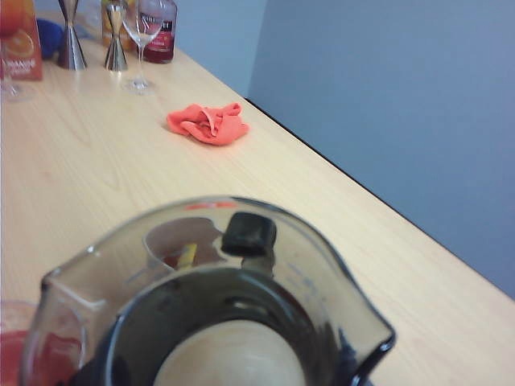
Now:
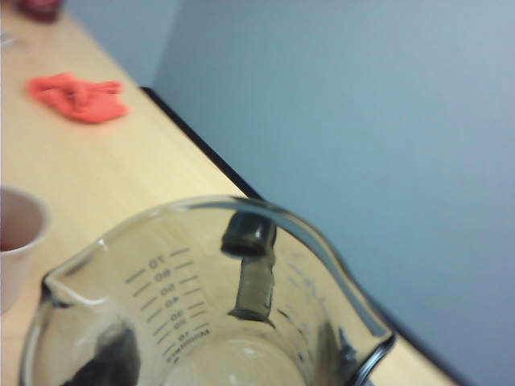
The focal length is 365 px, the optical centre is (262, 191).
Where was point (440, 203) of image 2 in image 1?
out of view
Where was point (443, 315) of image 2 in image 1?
out of view
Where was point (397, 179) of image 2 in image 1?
out of view
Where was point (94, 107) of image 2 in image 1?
[224, 130]
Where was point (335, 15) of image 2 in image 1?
out of view
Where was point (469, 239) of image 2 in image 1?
out of view
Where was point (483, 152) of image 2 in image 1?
out of view
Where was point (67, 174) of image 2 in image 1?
[215, 196]
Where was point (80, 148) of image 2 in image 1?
[219, 170]
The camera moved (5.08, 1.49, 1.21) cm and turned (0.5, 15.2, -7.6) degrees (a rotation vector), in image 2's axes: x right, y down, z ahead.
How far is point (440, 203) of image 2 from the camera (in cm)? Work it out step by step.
In image 1: out of view, so can't triangulate
Depth by eye ≈ 109.7 cm
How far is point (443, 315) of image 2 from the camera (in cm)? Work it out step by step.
In image 1: out of view, so can't triangulate
Depth by eye ≈ 110.7 cm
